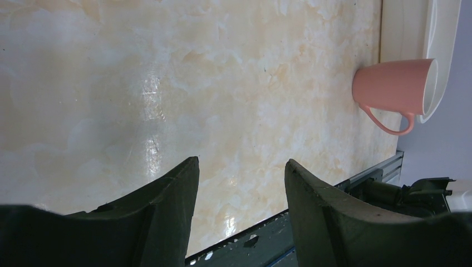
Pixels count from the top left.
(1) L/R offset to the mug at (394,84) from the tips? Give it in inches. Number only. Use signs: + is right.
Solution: 8.9
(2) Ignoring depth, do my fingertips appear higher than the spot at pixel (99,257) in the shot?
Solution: yes
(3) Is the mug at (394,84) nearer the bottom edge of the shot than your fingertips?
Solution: no
